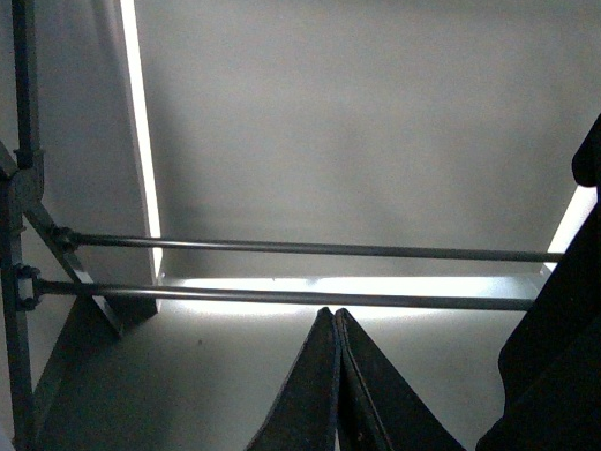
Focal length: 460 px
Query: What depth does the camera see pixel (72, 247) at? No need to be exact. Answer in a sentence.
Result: Pixel (72, 247) lies at roughly 106 cm from the camera.
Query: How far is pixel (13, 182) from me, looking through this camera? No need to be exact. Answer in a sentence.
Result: The distance between the lens and pixel (13, 182) is 82 cm.
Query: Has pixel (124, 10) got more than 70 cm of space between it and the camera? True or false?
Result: True.
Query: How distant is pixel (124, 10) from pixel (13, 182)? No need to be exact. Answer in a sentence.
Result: The distance from pixel (13, 182) to pixel (124, 10) is 53 cm.
